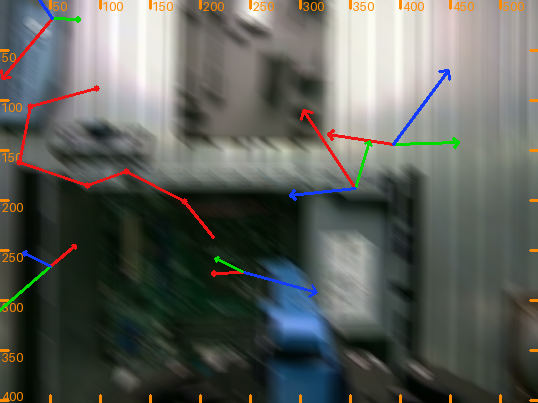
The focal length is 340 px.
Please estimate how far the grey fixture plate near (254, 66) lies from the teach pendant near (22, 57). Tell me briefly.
My estimate is 297 mm.
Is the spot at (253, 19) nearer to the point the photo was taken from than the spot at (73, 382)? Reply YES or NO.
NO
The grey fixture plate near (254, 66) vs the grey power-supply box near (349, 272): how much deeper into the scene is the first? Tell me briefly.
The gap is 153 mm.
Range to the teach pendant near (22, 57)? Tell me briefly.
The teach pendant near (22, 57) sits about 433 mm away.
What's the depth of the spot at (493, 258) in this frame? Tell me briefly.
The camera is 475 mm from the spot at (493, 258).
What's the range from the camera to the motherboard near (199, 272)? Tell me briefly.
452 mm from the camera.
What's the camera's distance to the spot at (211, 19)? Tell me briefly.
Looks like 464 mm.
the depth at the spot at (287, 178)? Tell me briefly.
Its depth is about 301 mm.
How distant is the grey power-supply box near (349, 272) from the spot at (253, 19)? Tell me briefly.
Close to 355 mm.
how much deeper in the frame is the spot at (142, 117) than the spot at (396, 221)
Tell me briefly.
The spot at (142, 117) is 161 mm farther back.
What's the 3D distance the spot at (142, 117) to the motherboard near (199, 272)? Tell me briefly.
Estimated: 226 mm.
